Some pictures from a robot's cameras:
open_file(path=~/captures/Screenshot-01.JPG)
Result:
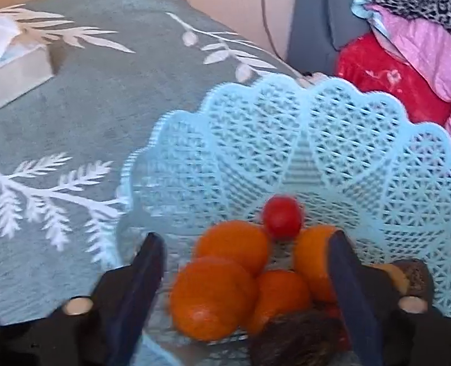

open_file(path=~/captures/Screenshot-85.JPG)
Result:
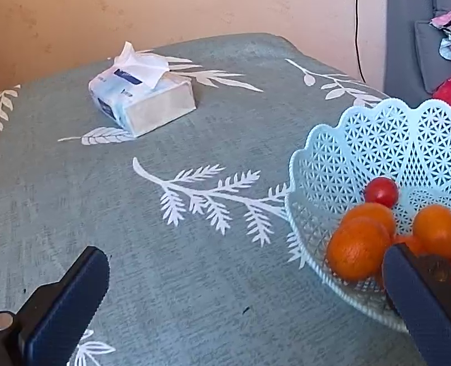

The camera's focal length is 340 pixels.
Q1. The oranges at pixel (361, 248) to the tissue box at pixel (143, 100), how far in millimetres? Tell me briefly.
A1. Estimated: 286 mm.

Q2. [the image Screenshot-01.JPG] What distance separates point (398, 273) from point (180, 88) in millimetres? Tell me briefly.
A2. Somewhere around 247 mm.

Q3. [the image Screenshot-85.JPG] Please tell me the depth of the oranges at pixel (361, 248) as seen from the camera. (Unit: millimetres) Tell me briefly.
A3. 177 mm from the camera.

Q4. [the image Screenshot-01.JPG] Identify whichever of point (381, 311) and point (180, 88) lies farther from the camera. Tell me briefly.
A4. point (180, 88)

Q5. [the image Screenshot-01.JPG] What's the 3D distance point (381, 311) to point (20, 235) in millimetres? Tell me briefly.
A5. Around 215 mm, point to point.

